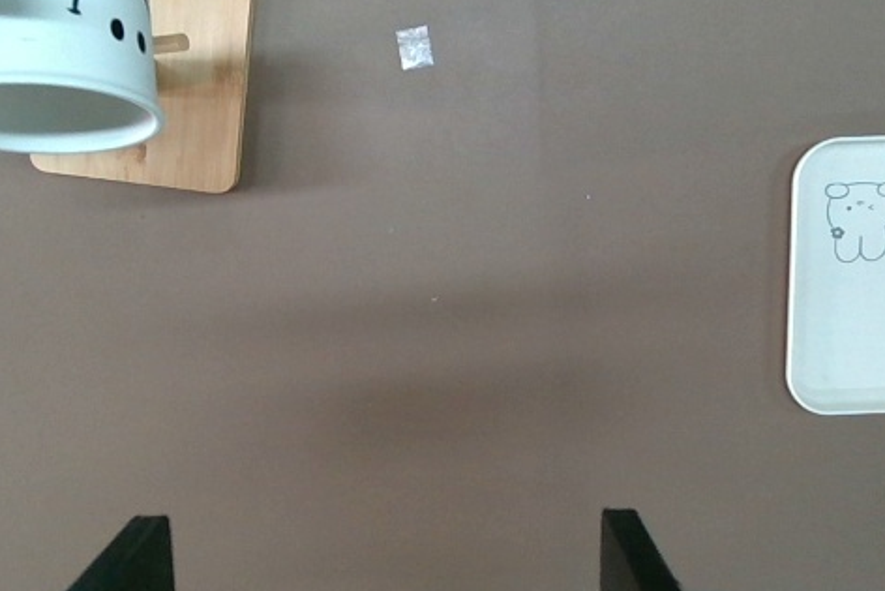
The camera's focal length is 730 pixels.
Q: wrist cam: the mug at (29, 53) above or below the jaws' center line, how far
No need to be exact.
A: 13 cm up
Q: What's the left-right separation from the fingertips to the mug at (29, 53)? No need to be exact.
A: 14 cm to the left
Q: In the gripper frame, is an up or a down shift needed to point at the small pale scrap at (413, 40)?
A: up
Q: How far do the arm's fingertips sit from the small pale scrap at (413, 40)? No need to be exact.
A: ~44 cm
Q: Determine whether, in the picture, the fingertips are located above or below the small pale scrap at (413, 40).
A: below
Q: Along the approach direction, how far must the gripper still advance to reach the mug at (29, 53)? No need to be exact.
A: ~12 cm
